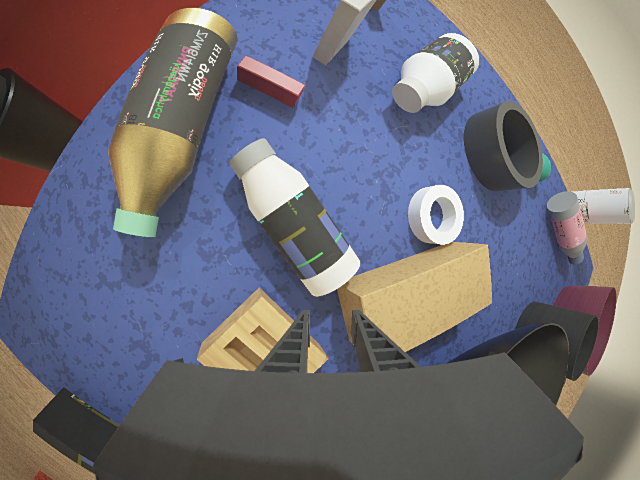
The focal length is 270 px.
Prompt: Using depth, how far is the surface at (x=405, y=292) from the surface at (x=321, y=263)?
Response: 6.2 cm

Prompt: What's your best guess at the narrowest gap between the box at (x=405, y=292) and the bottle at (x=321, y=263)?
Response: 1.1 cm

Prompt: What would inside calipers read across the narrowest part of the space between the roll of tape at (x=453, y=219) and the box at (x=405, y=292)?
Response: 0.4 cm

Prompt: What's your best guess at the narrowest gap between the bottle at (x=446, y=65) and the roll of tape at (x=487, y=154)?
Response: 3.8 cm

